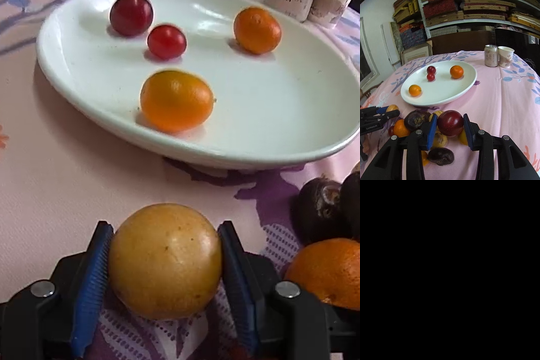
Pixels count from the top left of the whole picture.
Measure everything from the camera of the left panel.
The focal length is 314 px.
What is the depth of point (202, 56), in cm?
25.7
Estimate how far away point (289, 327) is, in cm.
6.4
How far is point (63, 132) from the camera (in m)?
0.181
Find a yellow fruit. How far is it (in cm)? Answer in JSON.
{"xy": [164, 260], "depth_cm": 9.6}
